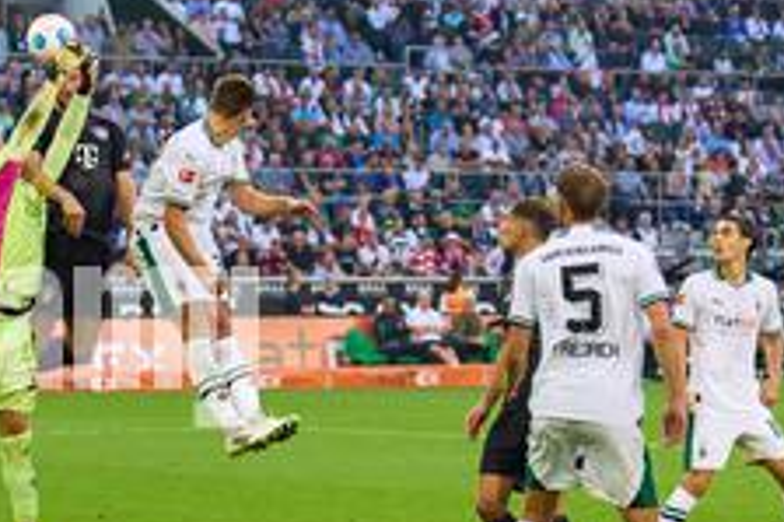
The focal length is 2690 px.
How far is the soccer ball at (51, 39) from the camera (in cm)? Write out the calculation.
Endpoints: (26, 47), (74, 24)
Real size ≈ 26.9 cm
Apparent size = √((74 − 26)² + (47 − 24)²) = 53 px
Distance = focal length × real size / apparent size = 2690 × 26.9 / 53 = 1365.3 cm
